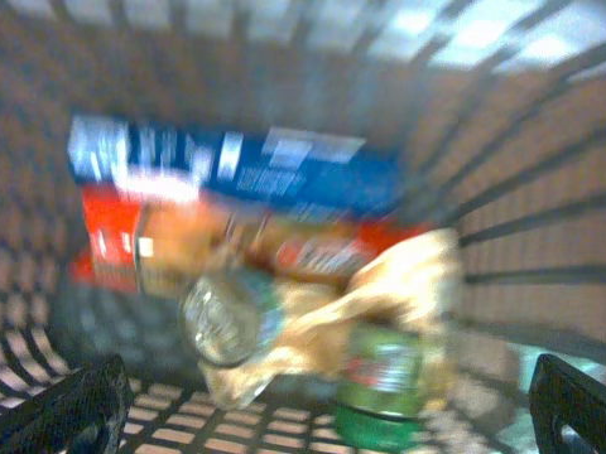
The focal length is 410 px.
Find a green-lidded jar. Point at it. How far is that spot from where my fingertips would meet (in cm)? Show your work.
Where the fingertips would meet: at (332, 375), depth: about 9.5 cm
Green-lidded jar: at (378, 399), depth: about 28.2 cm
Forward = object depth - fingertip depth = 28.2 - 9.5 = 18.7 cm
Right of the fingertips: about 3.1 cm
Down from the fingertips: about 8.5 cm
Straight-line distance = sqrt(forward^2 + right^2 + down^2) = sqrt(18.7^2 + 3.1^2 + 8.5^2) = 20.8 cm
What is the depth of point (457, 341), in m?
0.339
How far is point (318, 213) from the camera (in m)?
0.343
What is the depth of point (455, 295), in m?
0.347
